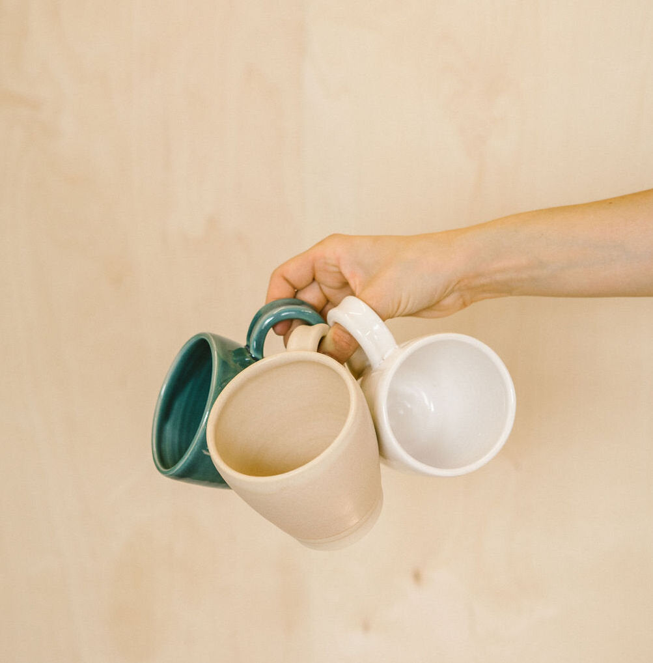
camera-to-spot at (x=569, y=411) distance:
0.746 meters
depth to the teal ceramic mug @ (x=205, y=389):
0.654 meters
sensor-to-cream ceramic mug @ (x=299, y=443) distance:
0.585 meters
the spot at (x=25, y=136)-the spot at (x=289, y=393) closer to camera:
the spot at (x=289, y=393)
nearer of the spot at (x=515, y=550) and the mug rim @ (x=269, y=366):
the mug rim @ (x=269, y=366)
